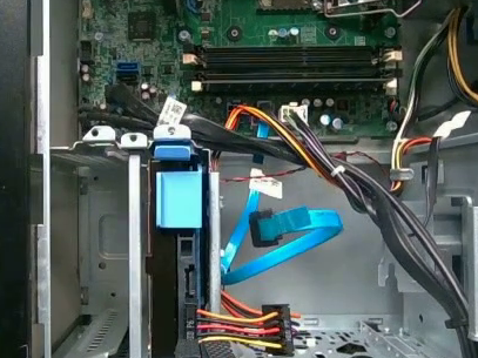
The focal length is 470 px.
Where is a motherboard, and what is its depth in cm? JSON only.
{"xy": [203, 1], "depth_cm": 36.0}
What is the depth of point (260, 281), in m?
0.372
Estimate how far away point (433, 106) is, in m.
0.358
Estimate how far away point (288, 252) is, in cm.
25.7
